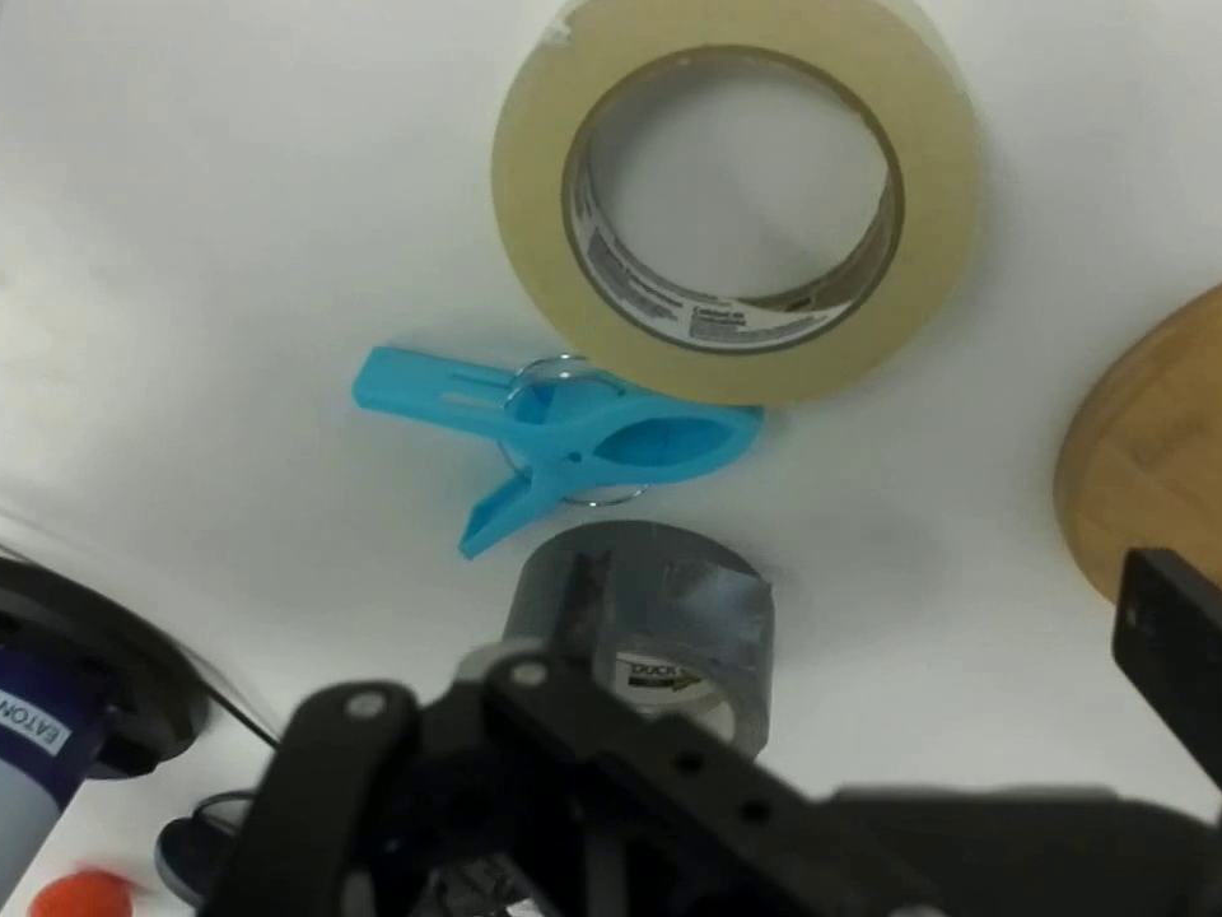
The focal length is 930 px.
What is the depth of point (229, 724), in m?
0.482
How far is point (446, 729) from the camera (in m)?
0.112
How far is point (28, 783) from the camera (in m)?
0.399
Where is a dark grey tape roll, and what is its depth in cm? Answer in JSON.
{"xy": [640, 596], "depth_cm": 31.8}
